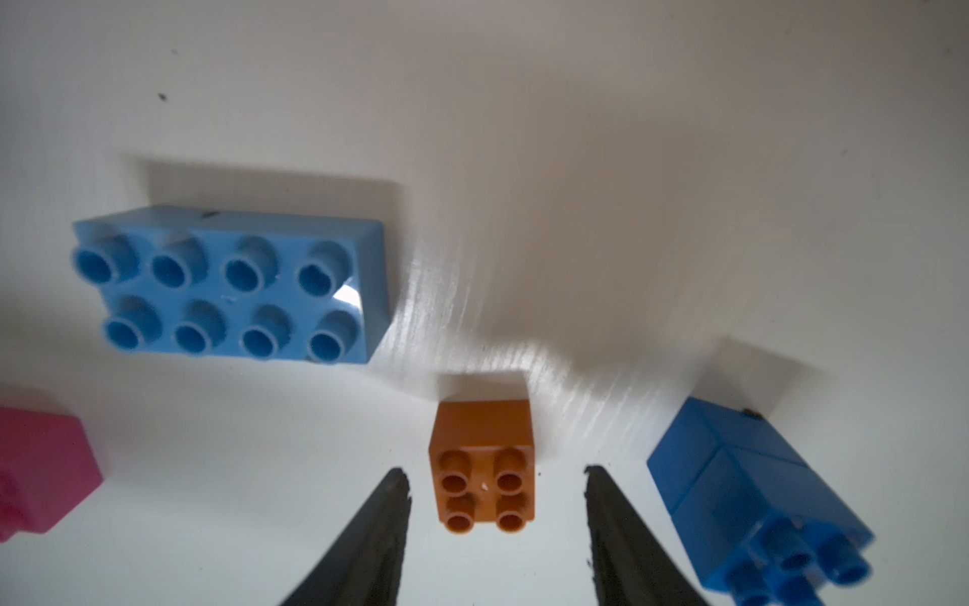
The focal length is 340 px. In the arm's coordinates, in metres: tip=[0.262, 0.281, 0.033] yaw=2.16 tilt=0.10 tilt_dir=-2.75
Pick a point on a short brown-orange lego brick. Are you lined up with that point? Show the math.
Short brown-orange lego brick: at (483, 466)
Where the gripper would land: (490, 471)
Offset right in the picture ≈ -0.002 m
Offset up in the picture ≈ 0.000 m
Picture right, in the arm's axes = (cos(yaw), sin(yaw)) = (cos(2.16), sin(2.16)) = (-0.556, 0.831)
Picture up, in the arm's axes = (-sin(yaw), cos(yaw)) = (-0.831, -0.556)
Move = offset right × picture right + offset up × picture up = -0.002 × (-0.556, 0.831) + 0.000 × (-0.831, -0.556) = (0.001, -0.002) m
New position = tip + move = (0.262, 0.281) + (0.001, -0.002) = (0.263, 0.279) m
Length of the move = √(0.001² + (-0.002)²) = 0.002 m
Lined up (within 0.02 m)? 0.002 < 0.02, so yes
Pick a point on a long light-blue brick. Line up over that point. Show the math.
Long light-blue brick: at (231, 288)
Where the gripper would land: (490, 471)
Offset right in the picture ≈ -0.062 m
Offset up in the picture ≈ 0.055 m
Picture right, in the arm's axes = (cos(yaw), sin(yaw)) = (cos(2.16), sin(2.16)) = (-0.556, 0.831)
Picture up, in the arm's axes = (-sin(yaw), cos(yaw)) = (-0.831, -0.556)
Move = offset right × picture right + offset up × picture up = -0.062 × (-0.556, 0.831) + 0.055 × (-0.831, -0.556) = (-0.011, -0.082) m
New position = tip + move = (0.262, 0.281) + (-0.011, -0.082) = (0.251, 0.199) m
Length of the move = √((-0.011)² + (-0.082)²) = 0.083 m
Lined up before moving (within 0.02 m)? 0.083 ≥ 0.02, so no
